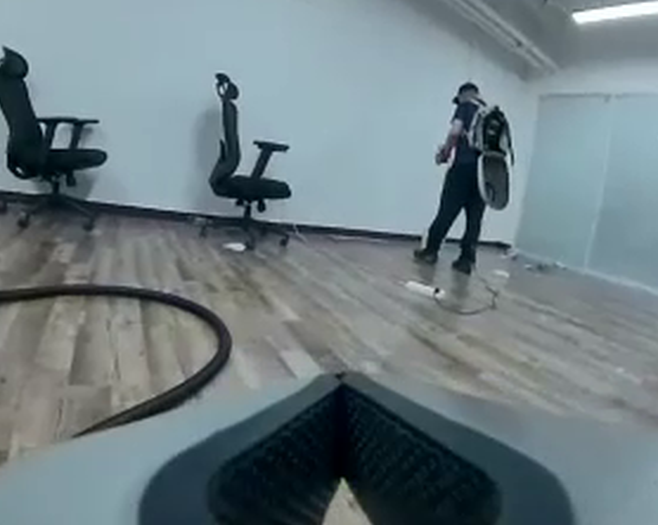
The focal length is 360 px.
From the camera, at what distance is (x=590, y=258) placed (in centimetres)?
398.3

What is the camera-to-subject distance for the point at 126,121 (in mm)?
2249

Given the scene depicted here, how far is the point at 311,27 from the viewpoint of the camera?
8.899ft

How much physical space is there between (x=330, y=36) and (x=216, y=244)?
6.967 feet

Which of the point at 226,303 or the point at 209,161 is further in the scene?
the point at 209,161

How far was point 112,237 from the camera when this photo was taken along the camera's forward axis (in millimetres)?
1877

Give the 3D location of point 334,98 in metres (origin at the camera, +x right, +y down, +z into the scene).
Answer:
(0.054, -1.486, 3.027)

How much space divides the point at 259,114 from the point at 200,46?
71.6cm

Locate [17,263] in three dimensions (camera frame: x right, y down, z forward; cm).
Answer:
(-126.5, 4.5, 121.1)

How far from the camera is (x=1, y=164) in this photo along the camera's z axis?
188.3 centimetres

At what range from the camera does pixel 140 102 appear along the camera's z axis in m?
2.253

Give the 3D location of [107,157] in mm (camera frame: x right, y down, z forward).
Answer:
(-1488, -669, 2114)

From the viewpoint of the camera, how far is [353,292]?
6.170 ft

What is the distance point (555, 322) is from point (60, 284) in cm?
240.4

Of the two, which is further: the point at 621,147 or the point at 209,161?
the point at 621,147

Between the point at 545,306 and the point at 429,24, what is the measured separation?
10.325 feet

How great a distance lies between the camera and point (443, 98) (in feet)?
12.159

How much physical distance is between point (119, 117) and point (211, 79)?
75.1 centimetres

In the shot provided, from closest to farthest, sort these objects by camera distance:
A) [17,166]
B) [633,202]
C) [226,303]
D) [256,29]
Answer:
[226,303] → [17,166] → [256,29] → [633,202]

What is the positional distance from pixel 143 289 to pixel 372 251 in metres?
2.090

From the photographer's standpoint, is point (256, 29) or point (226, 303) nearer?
point (226, 303)

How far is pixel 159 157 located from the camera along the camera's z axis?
2450 millimetres

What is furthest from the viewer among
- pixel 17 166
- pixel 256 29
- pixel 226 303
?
pixel 256 29
